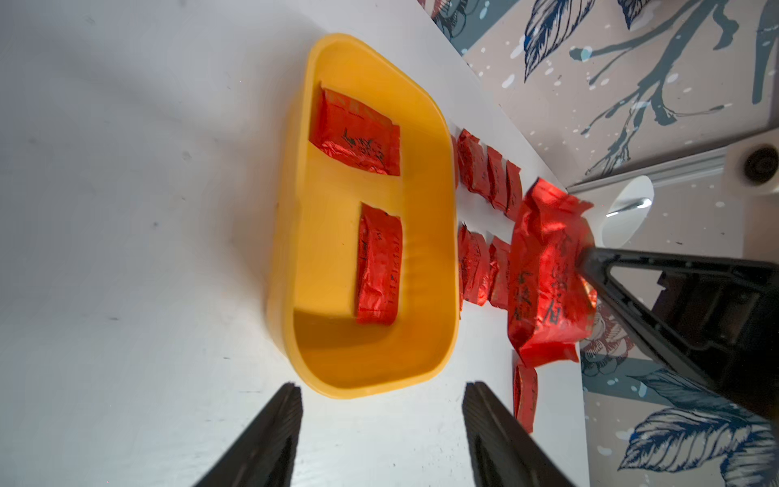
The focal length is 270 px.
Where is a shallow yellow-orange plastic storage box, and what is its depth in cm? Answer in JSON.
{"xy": [326, 191], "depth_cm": 24.7}
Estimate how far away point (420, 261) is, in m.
0.282
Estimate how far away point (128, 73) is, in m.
0.169
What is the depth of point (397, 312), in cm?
27.6
